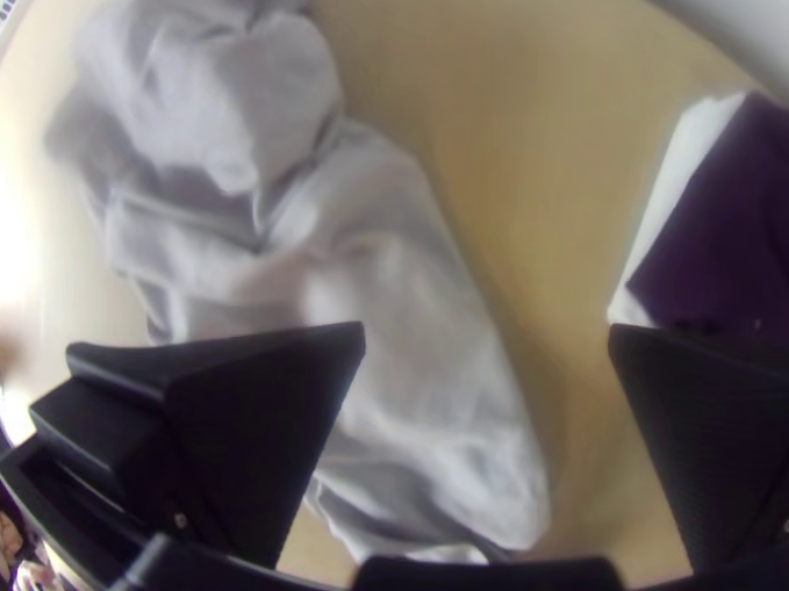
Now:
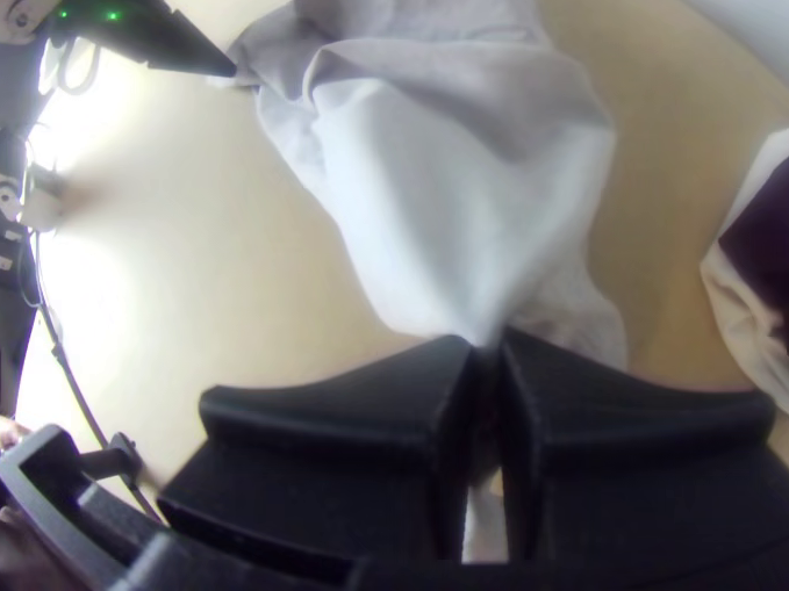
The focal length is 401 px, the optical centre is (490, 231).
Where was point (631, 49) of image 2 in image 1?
[491, 40]
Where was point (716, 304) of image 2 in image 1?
hidden
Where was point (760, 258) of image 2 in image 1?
[674, 304]
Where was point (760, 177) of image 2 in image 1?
[672, 189]
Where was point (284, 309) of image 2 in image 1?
hidden
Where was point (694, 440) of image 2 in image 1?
on the gripper
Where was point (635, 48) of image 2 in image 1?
[495, 37]
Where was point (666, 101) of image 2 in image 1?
[543, 105]
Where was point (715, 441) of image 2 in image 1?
on the gripper
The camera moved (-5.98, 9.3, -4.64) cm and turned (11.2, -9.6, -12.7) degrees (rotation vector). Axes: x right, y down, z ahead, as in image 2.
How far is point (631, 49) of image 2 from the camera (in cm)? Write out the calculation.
In image 1: (491, 40)
Lens distortion: too large to triangulate
Depth ≈ 32.5 cm
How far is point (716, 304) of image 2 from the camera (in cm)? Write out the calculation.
In image 1: hidden, so can't triangulate
Depth ≈ 26.0 cm
